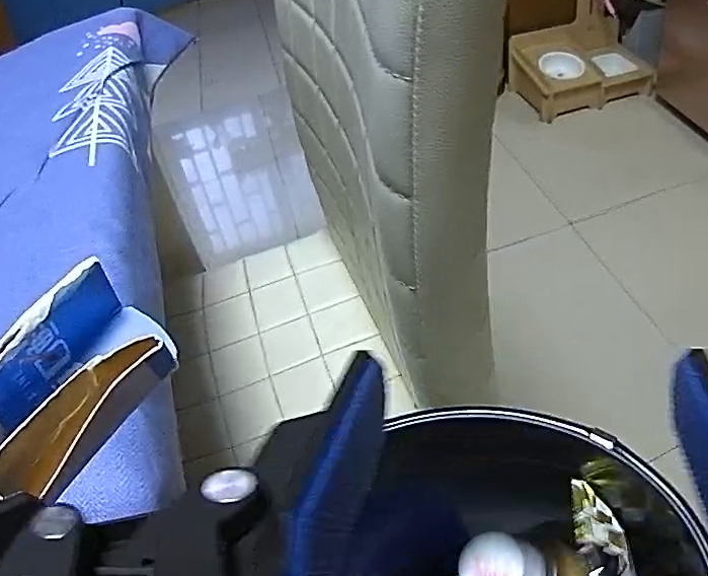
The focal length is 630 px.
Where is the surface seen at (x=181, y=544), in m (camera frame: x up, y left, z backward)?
(-0.033, 0.024, -0.075)

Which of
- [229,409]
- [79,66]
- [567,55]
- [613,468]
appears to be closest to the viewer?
[613,468]

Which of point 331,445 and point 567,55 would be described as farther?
point 567,55

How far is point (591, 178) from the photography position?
1.437 meters

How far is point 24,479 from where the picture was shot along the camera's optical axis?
13.5cm

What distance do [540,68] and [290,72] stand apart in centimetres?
124.5

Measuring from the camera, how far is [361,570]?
0.388 metres

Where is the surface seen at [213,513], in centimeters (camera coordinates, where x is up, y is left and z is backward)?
(-3.0, 2.0, -8.0)

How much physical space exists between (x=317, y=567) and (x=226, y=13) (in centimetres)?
300.1

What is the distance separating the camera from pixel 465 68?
0.254 metres

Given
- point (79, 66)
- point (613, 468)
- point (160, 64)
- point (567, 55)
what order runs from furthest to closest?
point (567, 55), point (160, 64), point (79, 66), point (613, 468)

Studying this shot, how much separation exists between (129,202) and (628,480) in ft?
1.101

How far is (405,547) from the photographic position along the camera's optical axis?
38.7cm

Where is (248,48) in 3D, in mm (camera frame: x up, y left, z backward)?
(933, 461, -2376)

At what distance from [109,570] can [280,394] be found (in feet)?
1.835

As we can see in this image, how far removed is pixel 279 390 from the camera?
2.085 feet

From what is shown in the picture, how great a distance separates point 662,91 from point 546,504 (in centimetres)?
160.6

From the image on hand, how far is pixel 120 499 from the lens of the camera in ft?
0.759

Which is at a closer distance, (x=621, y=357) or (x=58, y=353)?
(x=58, y=353)

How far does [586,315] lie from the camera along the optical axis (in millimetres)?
1162

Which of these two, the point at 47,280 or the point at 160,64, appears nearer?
the point at 47,280

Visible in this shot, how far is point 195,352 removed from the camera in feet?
2.254

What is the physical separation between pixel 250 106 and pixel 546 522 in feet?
6.263
